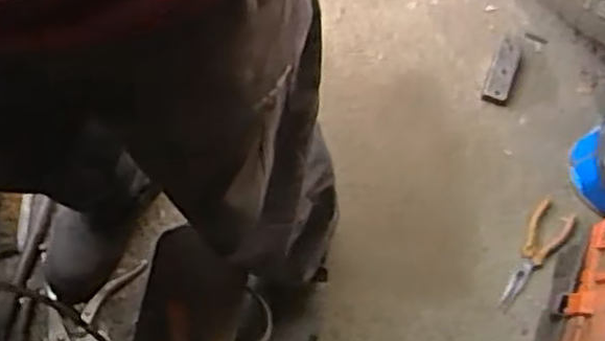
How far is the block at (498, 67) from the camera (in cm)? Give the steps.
Edge pixels: (514, 37), (492, 104)
Physical span ≈ 11.7 cm
Apparent span = √((514 − 492)² + (104 − 37)²) = 71 px
Focal length ≈ 770 px
Distance = focal length × physical span / apparent span = 770 × 11.7 / 71 = 126.9 cm
